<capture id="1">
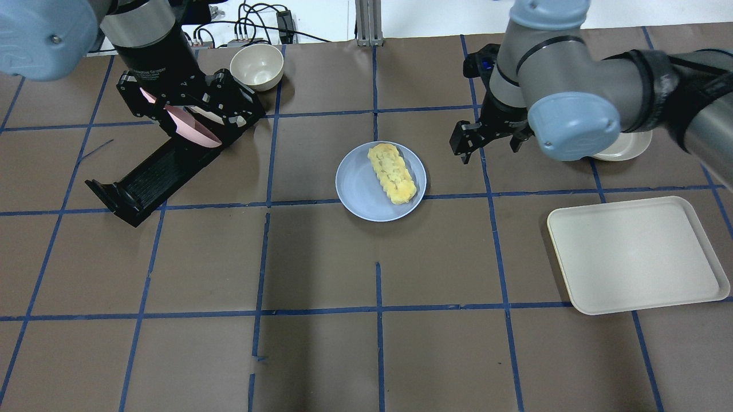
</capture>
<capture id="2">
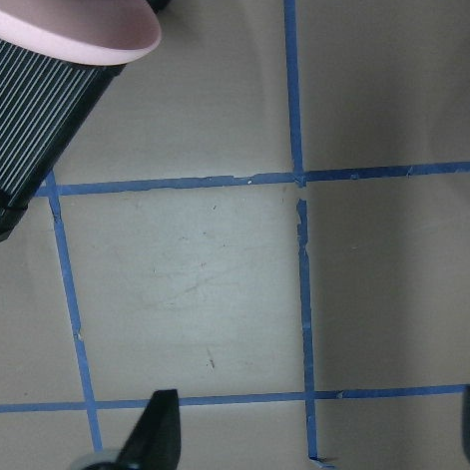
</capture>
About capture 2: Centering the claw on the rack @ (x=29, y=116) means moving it 9.3 inches left and 5.2 inches up.
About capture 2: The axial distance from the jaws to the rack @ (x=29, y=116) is 10.3 inches.
